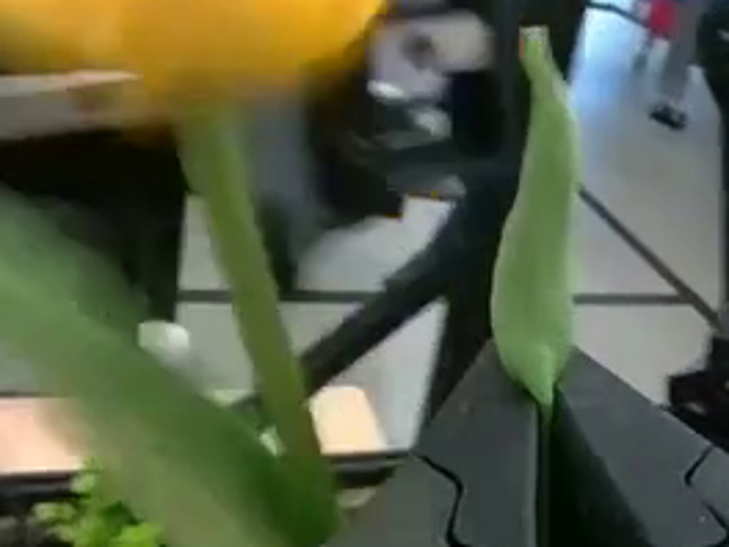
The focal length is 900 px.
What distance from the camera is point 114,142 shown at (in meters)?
0.168

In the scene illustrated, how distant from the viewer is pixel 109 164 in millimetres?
172

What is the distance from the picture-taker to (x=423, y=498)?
67mm

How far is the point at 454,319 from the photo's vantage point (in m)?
0.579

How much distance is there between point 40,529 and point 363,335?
0.769 feet

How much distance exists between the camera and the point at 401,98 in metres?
0.189

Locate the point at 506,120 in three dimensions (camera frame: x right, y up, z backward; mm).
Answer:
(30, 33, -187)

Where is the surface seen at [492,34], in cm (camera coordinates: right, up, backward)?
(2.6, 4.9, -17.8)

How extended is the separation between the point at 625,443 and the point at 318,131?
0.333 feet

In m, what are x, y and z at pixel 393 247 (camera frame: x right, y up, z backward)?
(0.101, 0.090, -2.951)

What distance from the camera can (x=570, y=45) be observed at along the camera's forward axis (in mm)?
501

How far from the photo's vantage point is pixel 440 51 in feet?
0.587

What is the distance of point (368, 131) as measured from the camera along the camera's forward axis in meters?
0.176

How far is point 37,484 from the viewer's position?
622mm

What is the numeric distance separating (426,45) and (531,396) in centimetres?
10.9
